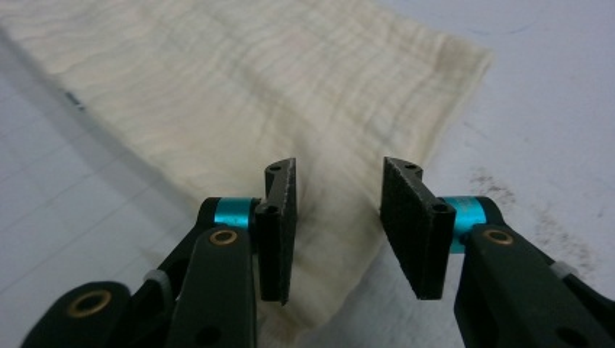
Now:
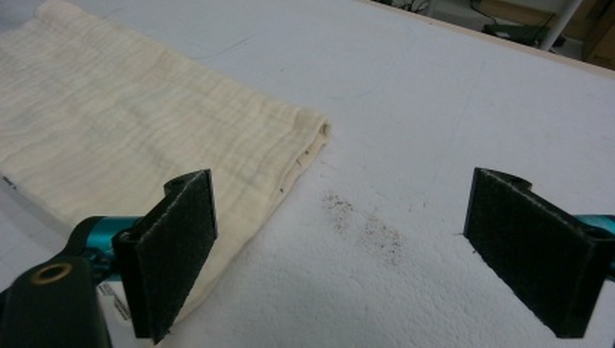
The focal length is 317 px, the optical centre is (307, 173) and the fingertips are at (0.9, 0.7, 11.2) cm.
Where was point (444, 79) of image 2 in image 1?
out of view
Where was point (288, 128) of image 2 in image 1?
[429, 68]
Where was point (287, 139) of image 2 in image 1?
[431, 85]
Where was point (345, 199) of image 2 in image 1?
[504, 184]
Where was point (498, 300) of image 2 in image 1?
out of view
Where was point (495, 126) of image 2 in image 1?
out of view
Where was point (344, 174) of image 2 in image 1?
[499, 146]
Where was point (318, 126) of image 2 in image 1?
[480, 68]
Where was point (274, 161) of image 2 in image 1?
[418, 116]
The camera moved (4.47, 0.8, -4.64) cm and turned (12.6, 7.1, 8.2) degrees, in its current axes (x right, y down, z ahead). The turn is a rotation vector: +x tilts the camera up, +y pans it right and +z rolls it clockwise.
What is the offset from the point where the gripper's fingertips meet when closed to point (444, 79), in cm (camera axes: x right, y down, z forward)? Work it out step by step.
Same point in image 1: out of view, so can't triangulate
Depth by eye ≈ 27.8 cm
Right of the camera ≈ 12.1 cm
Down from the camera ≈ -8.4 cm
Offset = (right, down, depth) − fingertips = (12.1, -8.4, 27.8) − (0.9, 0.7, 11.2) = (11.2, -9.1, 16.6) cm
If I closed now, would that point be between the fingertips? no
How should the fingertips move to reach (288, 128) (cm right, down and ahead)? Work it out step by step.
Same point in image 1: (429, 68)
Lens distortion: small
Corrected for the turn = (429, 68) rotated by (-12.6, -7.1, -8.2) degrees = (371, 131)
Shift in x = 371 − 288 = 83 px
Pixels from centre = 371 − 307 = 64 px
Depth = (focal length × move right − pixels from centre × move ahead) / shift = (317 × 4.47 − 64 × (-4.64)) / 83 = (1416.99 − (-296.96)) / 83 = 1713.95 / 83 = 20.7 cm
Right of the camera = (x − centre x) × depth / focal length = (288 − 307) × 20.7 / 317 = -1.2 cm
Down from the camera = (y − centre y) × depth / focal length = (128 − 173) × 20.7 / 317 = -2.9 cm
Offset = (right, down, depth) − fingertips = (-1.2, -2.9, 20.7) − (0.9, 0.7, 11.2) = (-2.1, -3.6, 9.5) cm
If I closed now, would that point be between the fingertips? no
